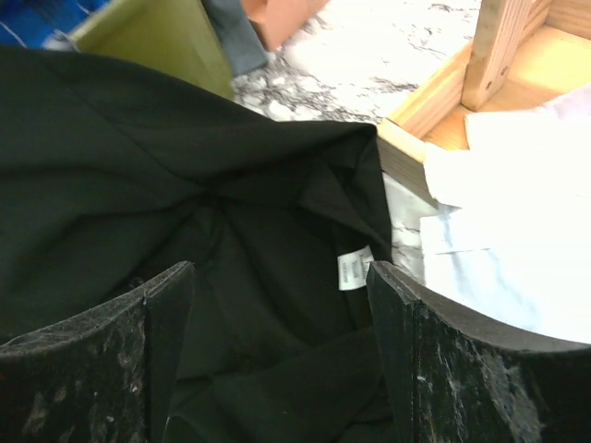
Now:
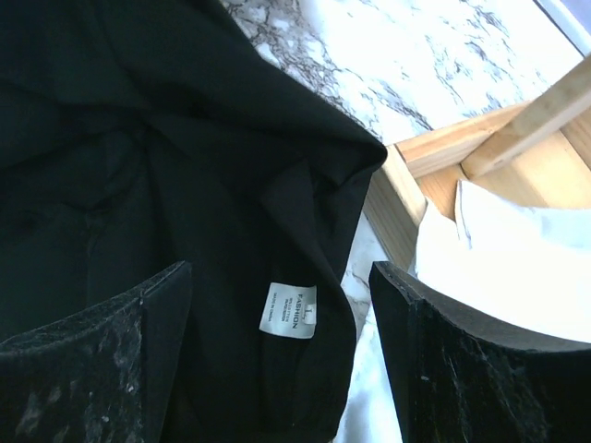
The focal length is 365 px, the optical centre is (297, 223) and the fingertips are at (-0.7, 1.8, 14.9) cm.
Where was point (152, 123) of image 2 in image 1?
[219, 192]
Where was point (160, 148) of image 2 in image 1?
[230, 204]
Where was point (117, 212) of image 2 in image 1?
[220, 254]
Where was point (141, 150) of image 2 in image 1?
[220, 211]
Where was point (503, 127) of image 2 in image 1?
[470, 58]
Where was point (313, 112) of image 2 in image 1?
[307, 134]
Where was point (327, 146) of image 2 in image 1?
[333, 145]
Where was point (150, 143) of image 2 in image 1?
[223, 205]
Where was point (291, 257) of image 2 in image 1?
[342, 231]
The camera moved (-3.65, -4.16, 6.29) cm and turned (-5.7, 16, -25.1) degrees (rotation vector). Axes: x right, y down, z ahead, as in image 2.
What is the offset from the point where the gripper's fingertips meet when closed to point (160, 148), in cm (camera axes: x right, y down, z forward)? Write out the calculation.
Match in image 1: (230, 204)
Lens distortion: small
Without the rotation = (230, 204) rotated by (5.7, -16, 25.1) degrees = (142, 111)
Disparity in y = 111 - 148 = -37 px
Pixels from centre = 111 - 223 = -112 px
Depth = (focal length * move down - pixels from centre * move ahead) / disparity = (365 * (-4.16) - (-112) * 6.29) / (-37) = (-1518.4 - (-704.48)) / (-37) = -813.92 / (-37) = 22.0 cm
Right of the camera = (x - centre x) * depth / focal length = (160 - 297) * 22.0 / 365 = -8.3 cm
Down from the camera = (y - centre y) * depth / focal length = (148 - 223) * 22.0 / 365 = -4.5 cm
Offset = (right, down, depth) - fingertips = (-8.3, -4.5, 22.0) - (-0.7, 1.8, 14.9) = (-7.6, -6.3, 7.1) cm
Between the fingers? no
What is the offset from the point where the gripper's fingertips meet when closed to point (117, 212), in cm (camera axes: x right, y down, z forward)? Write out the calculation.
Match in image 1: (220, 254)
Lens distortion: small
Without the rotation = (220, 254) rotated by (5.7, -16, 25.1) degrees = (108, 157)
Disparity in y = 157 - 212 = -55 px
Pixels from centre = 157 - 223 = -66 px
Depth = (focal length * move down - pixels from centre * move ahead) / disparity = (365 * (-4.16) - (-66) * 6.29) / (-55) = (-1518.4 - (-415.14)) / (-55) = -1103.26 / (-55) = 20.1 cm
Right of the camera = (x - centre x) * depth / focal length = (117 - 297) * 20.1 / 365 = -9.9 cm
Down from the camera = (y - centre y) * depth / focal length = (212 - 223) * 20.1 / 365 = -0.6 cm
Offset = (right, down, depth) - fingertips = (-9.9, -0.6, 20.1) - (-0.7, 1.8, 14.9) = (-9.2, -2.4, 5.2) cm
Between the fingers? no
